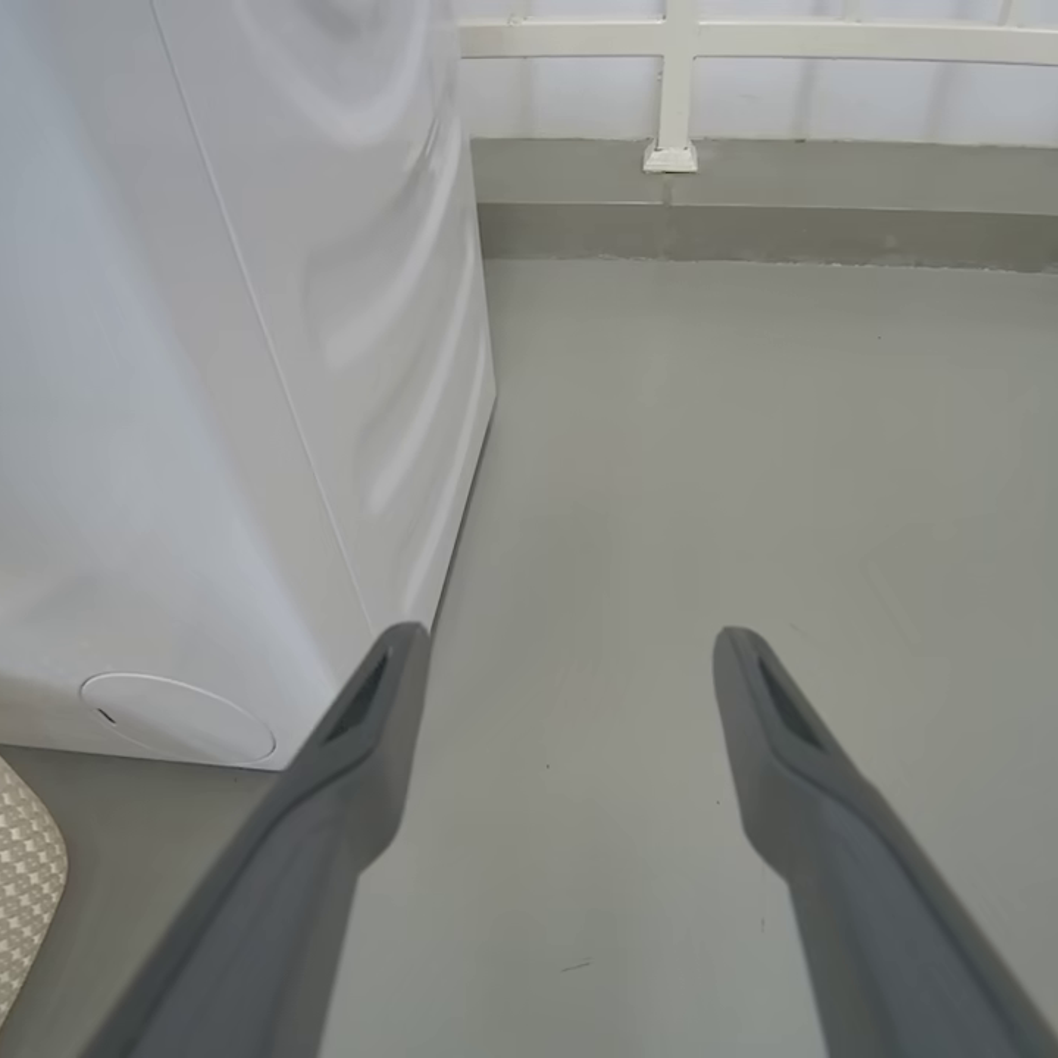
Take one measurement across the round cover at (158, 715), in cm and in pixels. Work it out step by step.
Physical size ~ 10.6 cm
Opposite edges: (82, 690), (271, 753)
Size in the image = sqrt((271 - 82)**2 + (753 - 690)**2) = 199 px
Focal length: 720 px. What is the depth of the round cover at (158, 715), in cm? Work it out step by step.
Distance from the camera = focal length * physical size / size in the image = 720 * 10.6 / 199 = 38.4 cm
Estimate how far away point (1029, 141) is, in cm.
91.4
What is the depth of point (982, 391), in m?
0.676
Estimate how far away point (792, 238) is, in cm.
83.4
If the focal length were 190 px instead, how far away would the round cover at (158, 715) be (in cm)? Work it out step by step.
Distance from the camera = focal length * physical size / size in the image = 190 * 10.6 / 199 = 10.1 cm
